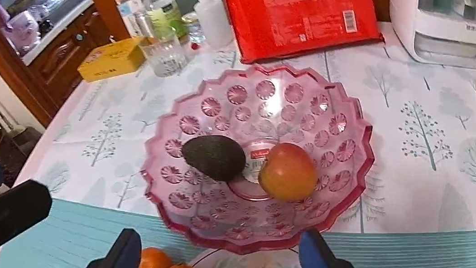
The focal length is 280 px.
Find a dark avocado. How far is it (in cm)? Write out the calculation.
Location: (217, 157)
Opposite edges: (190, 140), (242, 170)
Size in the image = sqrt((242 - 190)**2 + (170 - 140)**2) = 60 px
Real size ~ 7.7 cm
Depth = focal length * real size / size in the image = 280 * 7.7 / 60 = 35.9 cm
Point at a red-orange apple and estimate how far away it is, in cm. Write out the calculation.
Location: (287, 175)
Opposite edges: (278, 199), (301, 148)
Size in the image = sqrt((301 - 278)**2 + (199 - 148)**2) = 56 px
Real size ~ 6.2 cm
Depth = focal length * real size / size in the image = 280 * 6.2 / 56 = 31.0 cm
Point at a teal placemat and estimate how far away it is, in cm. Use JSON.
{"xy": [54, 253], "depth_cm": 37.6}
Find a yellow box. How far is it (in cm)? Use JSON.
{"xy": [117, 59], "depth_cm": 61.3}
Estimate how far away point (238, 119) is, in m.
0.410
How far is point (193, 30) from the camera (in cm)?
61.0
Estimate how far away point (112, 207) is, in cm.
40.1
